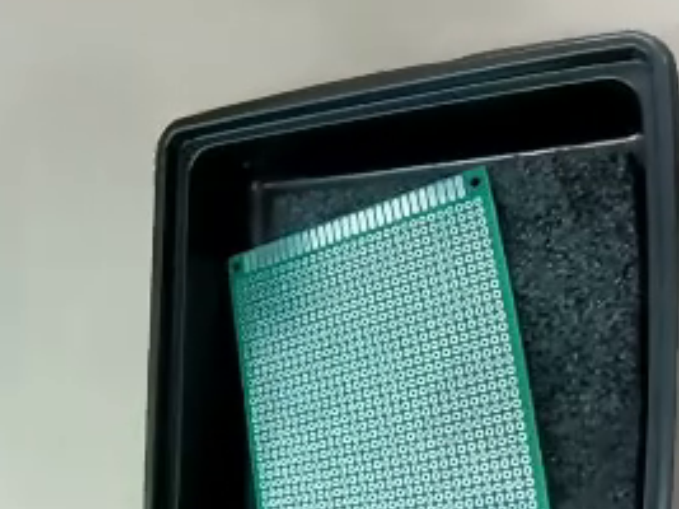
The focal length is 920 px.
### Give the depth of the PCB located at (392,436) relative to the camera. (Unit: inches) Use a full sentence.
The PCB located at (392,436) is at a depth of 8.4 inches.

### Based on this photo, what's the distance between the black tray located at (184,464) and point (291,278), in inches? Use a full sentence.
The direct distance between the black tray located at (184,464) and point (291,278) works out to 2.2 inches.

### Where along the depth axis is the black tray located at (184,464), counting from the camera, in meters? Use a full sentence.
The depth of the black tray located at (184,464) is 0.230 meters.

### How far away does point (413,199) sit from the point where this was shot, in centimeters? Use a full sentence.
The distance between the lens and point (413,199) is 22.1 centimeters.

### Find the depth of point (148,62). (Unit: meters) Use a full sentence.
Point (148,62) has a depth from the camera of 0.297 meters.

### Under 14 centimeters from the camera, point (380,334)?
no

